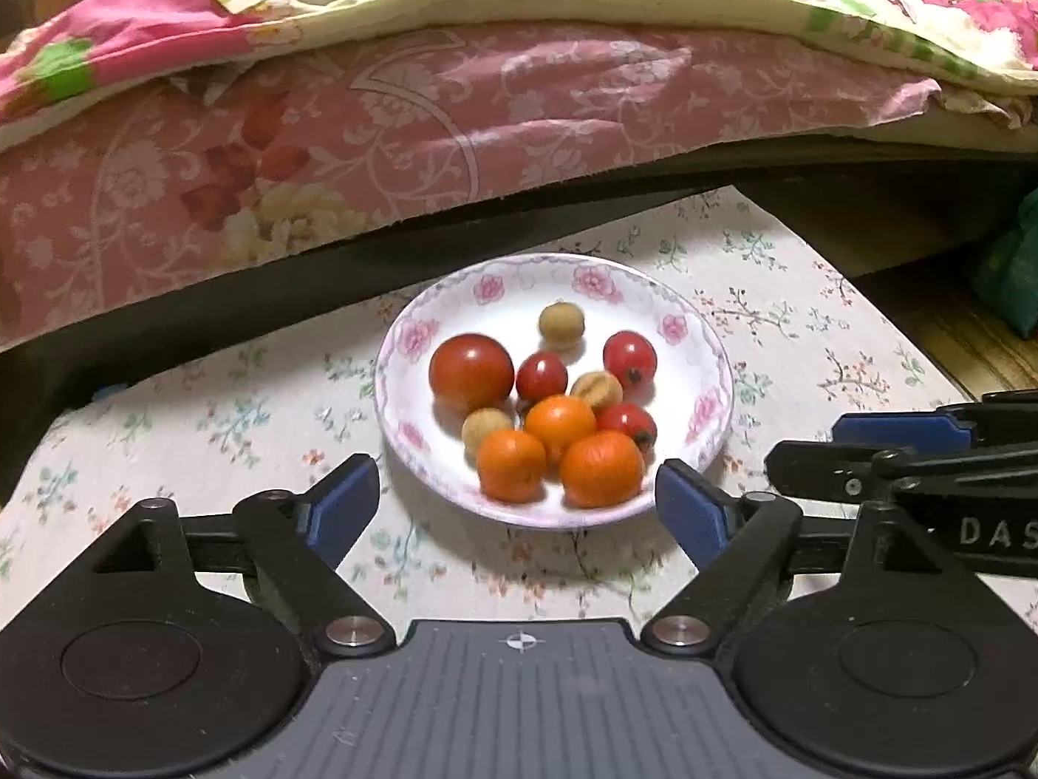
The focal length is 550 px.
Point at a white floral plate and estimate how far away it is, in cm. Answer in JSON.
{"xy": [495, 298], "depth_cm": 33.5}
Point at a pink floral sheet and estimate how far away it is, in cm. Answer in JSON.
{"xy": [188, 178], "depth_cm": 26.5}
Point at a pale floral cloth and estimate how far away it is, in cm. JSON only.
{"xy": [270, 412], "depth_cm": 29.2}
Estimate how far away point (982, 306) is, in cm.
81.2
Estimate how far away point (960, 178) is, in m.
0.573
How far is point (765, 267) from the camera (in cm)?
38.5
